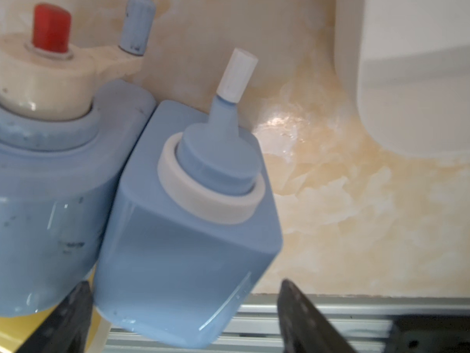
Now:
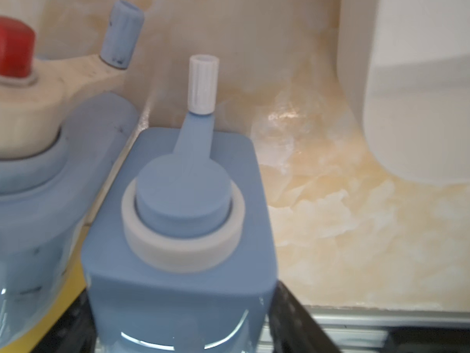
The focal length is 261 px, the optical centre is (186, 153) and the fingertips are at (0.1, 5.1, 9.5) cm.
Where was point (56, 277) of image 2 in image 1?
[93, 238]
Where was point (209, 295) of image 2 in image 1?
[230, 245]
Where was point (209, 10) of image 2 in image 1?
[220, 12]
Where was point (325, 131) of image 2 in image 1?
[325, 120]
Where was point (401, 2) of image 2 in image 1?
[388, 2]
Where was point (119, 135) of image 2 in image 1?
[140, 115]
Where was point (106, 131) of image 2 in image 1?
[129, 110]
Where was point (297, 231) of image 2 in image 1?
[302, 218]
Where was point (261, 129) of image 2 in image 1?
[267, 120]
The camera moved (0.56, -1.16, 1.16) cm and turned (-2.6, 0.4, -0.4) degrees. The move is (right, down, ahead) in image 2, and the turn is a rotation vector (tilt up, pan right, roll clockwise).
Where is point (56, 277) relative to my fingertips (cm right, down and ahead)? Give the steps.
Match in image 1: (93, 238)
Lens distortion: small
With the camera's turn undone = (93, 238) rotated by (2.6, -0.4, 0.4) degrees = (92, 225)
Parallax in y = 225 - 277 = -52 px
Pixels from centre = 225 - 153 = 72 px
Depth = (focal length * move down - pixels from centre * move ahead) / parallax = (261 * (-1.16) - 72 * 1.16) / (-52) = (-302.76 - 83.52) / (-52) = -386.28 / (-52) = 7.4 cm
Right of the camera ~ -3.7 cm
Down from the camera ~ 3.3 cm
From the fingertips = (right, down, depth) - fingertips = (-3.7, 3.3, 7.4) - (0.1, 5.1, 9.5) = (-3.8, -1.8, -2.1) cm
Between the fingers? no
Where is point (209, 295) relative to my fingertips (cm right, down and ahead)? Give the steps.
Match in image 1: (230, 245)
Lens distortion: small
With the camera's turn undone = (230, 245) rotated by (2.6, -0.4, 0.4) degrees = (227, 232)
Parallax in y = 232 - 295 = -63 px
Pixels from centre = 232 - 153 = 79 px
Depth = (focal length * move down - pixels from centre * move ahead) / parallax = (261 * (-1.16) - 79 * 1.16) / (-63) = (-302.76 - 91.64) / (-63) = -394.4 / (-63) = 6.3 cm
Right of the camera ~ 0.6 cm
Down from the camera ~ 3.2 cm
From the fingertips = (right, down, depth) - fingertips = (0.6, 3.2, 6.3) - (0.1, 5.1, 9.5) = (0.5, -1.9, -3.2) cm
Between the fingers? no
